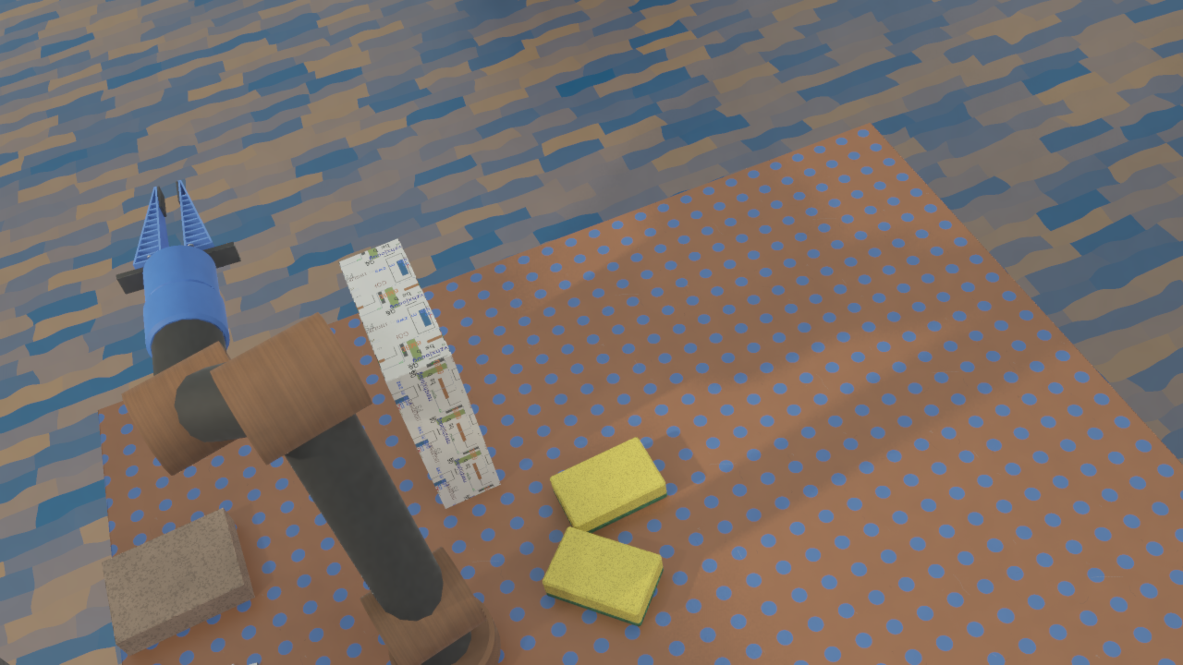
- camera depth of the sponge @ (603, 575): 96.7 centimetres
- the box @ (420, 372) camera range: 91.0 centimetres
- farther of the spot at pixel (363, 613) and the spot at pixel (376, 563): The spot at pixel (363, 613)
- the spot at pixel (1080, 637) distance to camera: 90.3 centimetres
